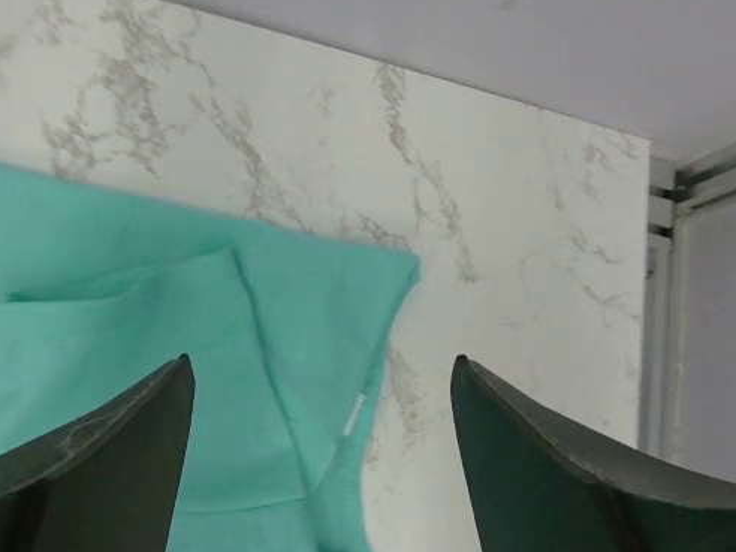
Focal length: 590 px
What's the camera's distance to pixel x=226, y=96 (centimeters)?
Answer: 34.7 centimeters
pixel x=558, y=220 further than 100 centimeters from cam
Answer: Nope
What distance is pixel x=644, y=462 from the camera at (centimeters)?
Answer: 8.5 centimeters
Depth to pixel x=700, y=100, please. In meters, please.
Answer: 0.383 meters
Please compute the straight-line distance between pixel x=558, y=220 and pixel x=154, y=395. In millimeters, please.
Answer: 335 millimeters
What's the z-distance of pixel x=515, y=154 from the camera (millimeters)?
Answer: 397 millimeters
